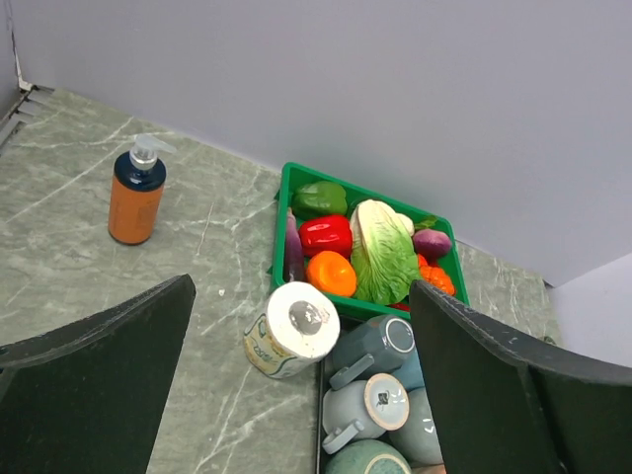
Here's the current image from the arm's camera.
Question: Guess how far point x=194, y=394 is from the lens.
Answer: Approx. 46.7 cm.

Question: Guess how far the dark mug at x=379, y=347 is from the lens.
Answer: Approx. 50.5 cm.

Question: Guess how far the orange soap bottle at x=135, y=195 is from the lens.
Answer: Approx. 43.7 cm.

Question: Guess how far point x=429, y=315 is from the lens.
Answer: Approx. 12.6 cm.

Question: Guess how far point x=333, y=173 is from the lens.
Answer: Approx. 73.8 cm.

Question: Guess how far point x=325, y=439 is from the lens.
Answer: Approx. 48.7 cm.

